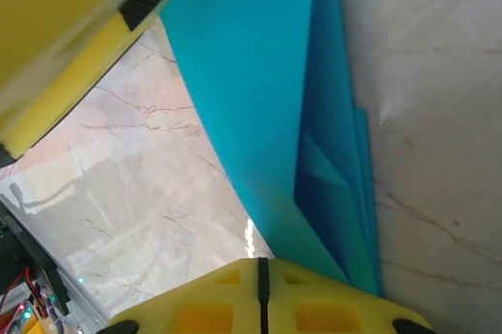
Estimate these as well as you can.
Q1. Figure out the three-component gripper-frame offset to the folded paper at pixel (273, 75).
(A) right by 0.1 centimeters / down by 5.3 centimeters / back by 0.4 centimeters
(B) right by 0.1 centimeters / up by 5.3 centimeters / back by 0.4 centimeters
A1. B

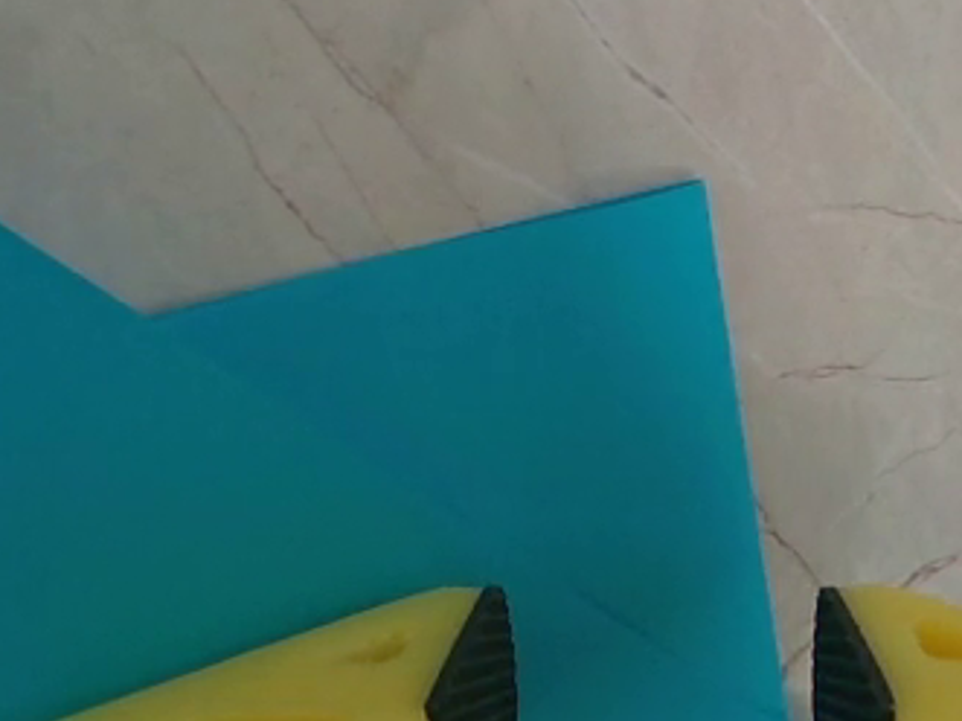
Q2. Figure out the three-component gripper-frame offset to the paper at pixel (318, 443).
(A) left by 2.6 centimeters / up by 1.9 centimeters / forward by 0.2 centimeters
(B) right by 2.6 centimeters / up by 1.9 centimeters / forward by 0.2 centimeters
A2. A

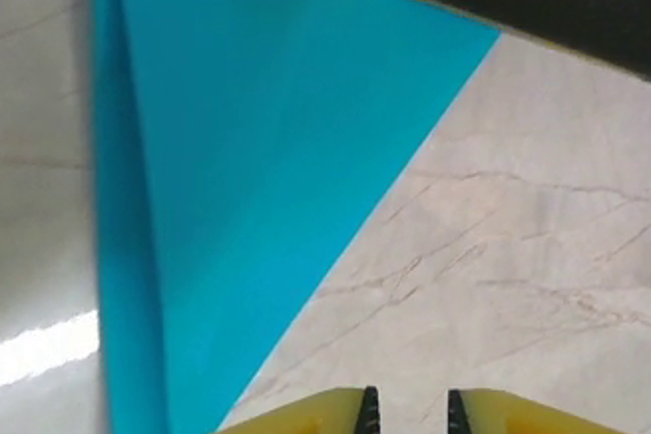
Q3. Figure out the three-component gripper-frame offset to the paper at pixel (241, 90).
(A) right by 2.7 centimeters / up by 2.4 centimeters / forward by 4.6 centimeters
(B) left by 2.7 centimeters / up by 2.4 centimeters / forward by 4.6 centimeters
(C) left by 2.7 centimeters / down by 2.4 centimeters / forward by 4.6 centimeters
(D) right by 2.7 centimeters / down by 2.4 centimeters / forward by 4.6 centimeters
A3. B

